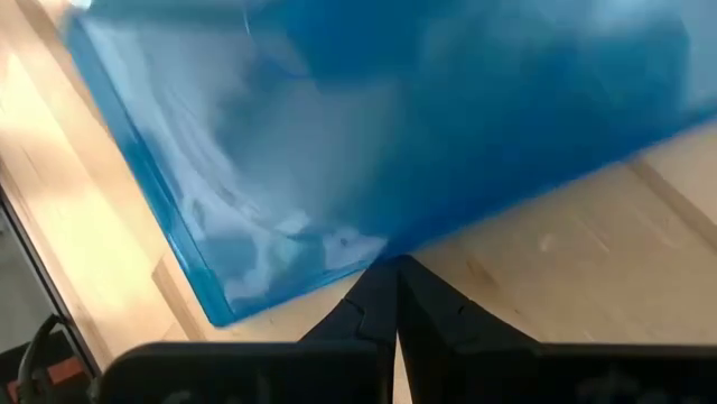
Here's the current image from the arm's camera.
In this image, is pixel x=74, y=217 over 30 cm away from the camera?
A) Yes B) No
-> B
In the actual world, pixel x=688, y=308 is how far from pixel x=276, y=99?
A) 3.2 cm B) 11.5 cm C) 6.1 cm
-> B
Pixel x=276, y=99 — depth?
A) 11.3 cm B) 40.9 cm C) 21.5 cm D) 6.0 cm
-> A
Please tell me the depth of pixel x=508, y=58 as seen from the camera.
A) 13.1 cm B) 8.3 cm
-> B
How far away does pixel x=447, y=198 sit from the point where this was shot?
A) 13.4 cm B) 9.2 cm
-> B
Report the depth value at pixel x=688, y=308.
A) 3.4 cm B) 5.0 cm C) 7.5 cm
-> C
